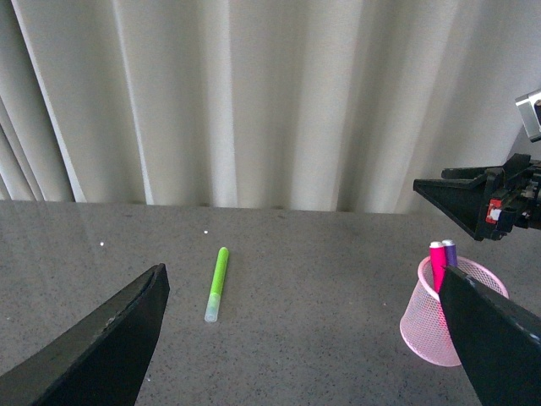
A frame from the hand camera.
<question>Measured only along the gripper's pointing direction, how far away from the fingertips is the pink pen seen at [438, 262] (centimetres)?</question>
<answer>20.5 cm</answer>
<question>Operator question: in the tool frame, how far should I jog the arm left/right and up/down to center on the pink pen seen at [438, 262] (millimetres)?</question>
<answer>172 mm to the right, 162 mm down</answer>
